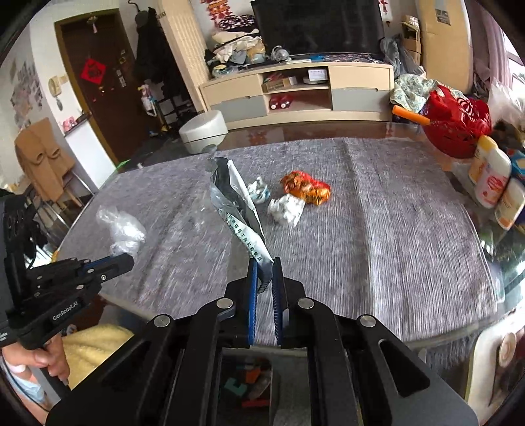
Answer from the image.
Can you estimate how wide the crumpled white paper ball seen at column 285, row 210 actually is? (in centimeters) Digits only. 4.5
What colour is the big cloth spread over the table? The cloth is grey.
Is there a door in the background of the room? Yes, at the upper left.
depth of the item seen at column 259, row 192
(in centimeters) Digits only. 31.1
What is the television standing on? A cabinet with drawers and shelves.
